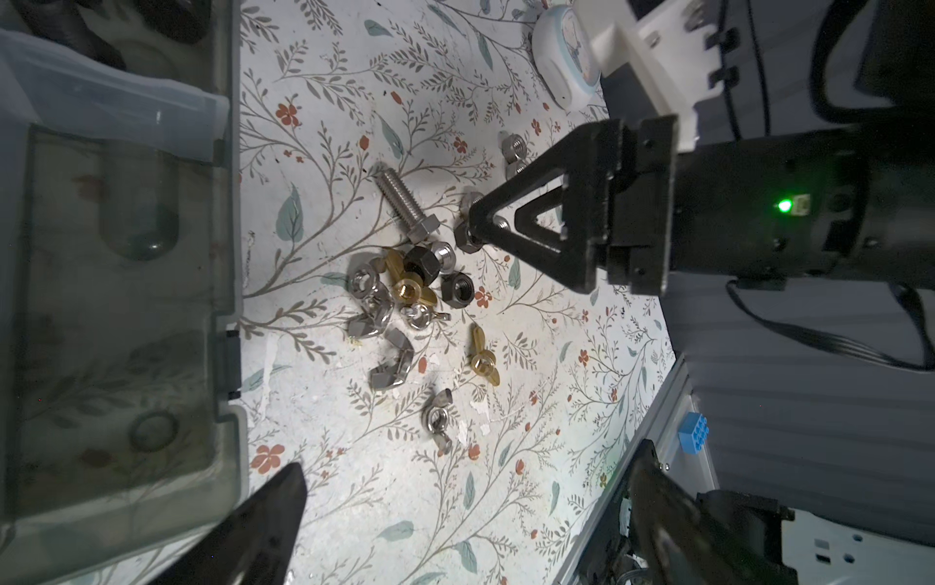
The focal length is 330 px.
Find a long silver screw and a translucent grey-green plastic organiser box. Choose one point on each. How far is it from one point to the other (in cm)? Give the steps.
Long silver screw: at (394, 189), depth ≈ 23.3 cm
Translucent grey-green plastic organiser box: at (124, 431), depth ≈ 13.8 cm
Difference in the image plane ≈ 15.4 cm
Depth difference = 23.3 − 13.8 = 9.5 cm
Distance = √(difference in the image plane² + depth difference²) = √(15.4² + 9.5²) = 18.1 cm
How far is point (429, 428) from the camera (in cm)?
22.8
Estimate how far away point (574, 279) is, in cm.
15.1
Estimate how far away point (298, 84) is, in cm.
20.4
